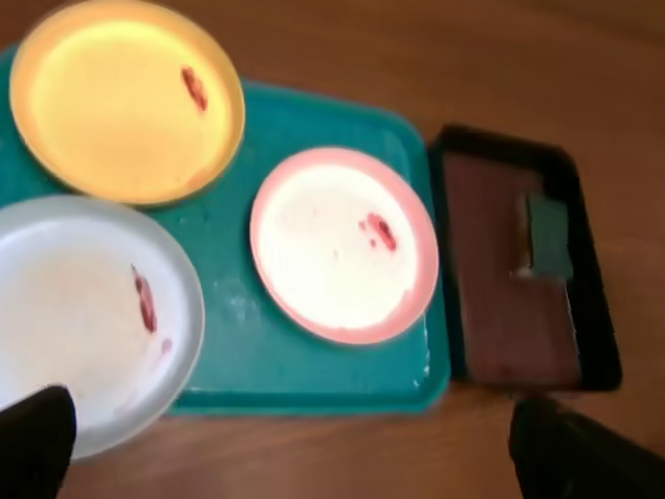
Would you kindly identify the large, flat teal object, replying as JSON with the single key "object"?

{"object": "tray"}

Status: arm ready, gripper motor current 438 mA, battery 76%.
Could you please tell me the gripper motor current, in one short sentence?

The gripper motor current is 438 mA.

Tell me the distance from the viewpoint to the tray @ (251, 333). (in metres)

0.369

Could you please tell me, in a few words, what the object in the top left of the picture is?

A yellow plate

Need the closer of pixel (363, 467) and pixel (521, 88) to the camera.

pixel (363, 467)

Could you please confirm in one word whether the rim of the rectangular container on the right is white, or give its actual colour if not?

Black

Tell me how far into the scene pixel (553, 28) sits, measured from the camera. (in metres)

0.693

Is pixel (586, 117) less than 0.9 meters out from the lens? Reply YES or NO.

YES

